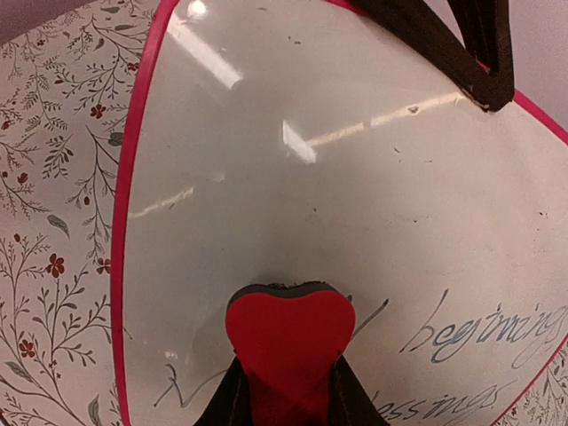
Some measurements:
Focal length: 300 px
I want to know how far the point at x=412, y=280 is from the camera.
0.126 meters

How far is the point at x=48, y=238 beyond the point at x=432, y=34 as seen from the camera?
0.128 meters

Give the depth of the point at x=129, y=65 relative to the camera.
0.298 meters

